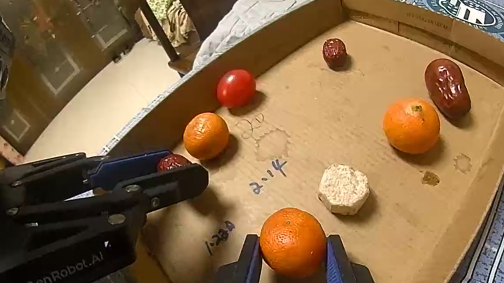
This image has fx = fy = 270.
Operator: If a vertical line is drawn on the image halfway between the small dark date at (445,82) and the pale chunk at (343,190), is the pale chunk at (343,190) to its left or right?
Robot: left
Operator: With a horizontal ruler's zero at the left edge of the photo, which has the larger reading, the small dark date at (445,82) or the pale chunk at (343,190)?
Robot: the small dark date
